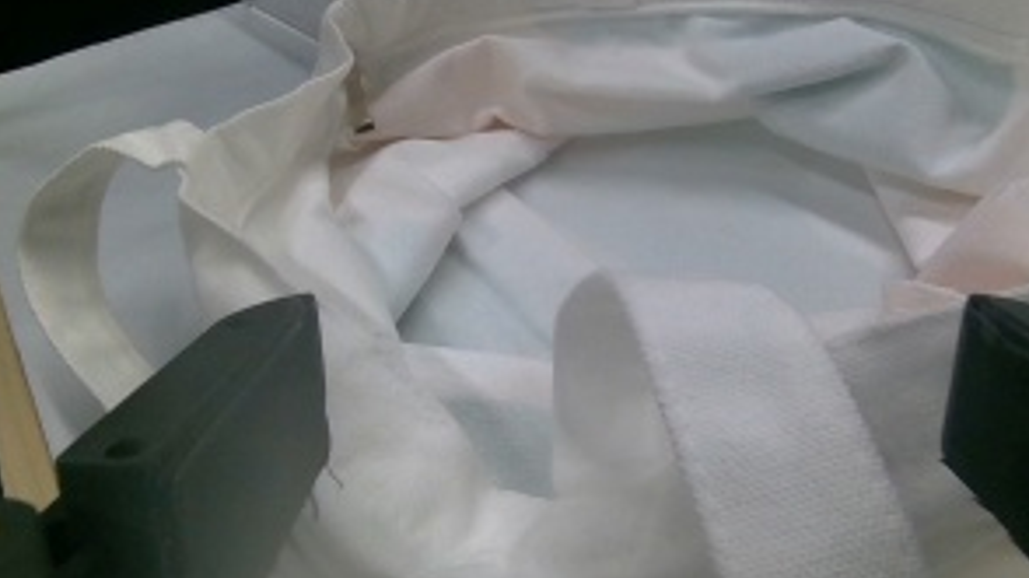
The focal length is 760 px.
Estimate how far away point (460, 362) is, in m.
0.207
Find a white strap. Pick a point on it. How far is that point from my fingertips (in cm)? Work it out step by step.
Where the fingertips would meet: pixel (625, 327), depth ≈ 11.2 cm
White strap: pixel (771, 460), depth ≈ 8.8 cm
Ahead = object depth − fingertip depth = 8.8 − 11.2 = -2.4 cm
Right of the fingertips ≈ 1.5 cm
Down from the fingertips ≈ 1.4 cm
Straight-line distance = √(ahead² + right² + down²) = √((-2.4)² + 1.5² + 1.4²) = 3.2 cm
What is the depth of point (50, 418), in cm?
23.9
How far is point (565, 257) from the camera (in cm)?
25.9
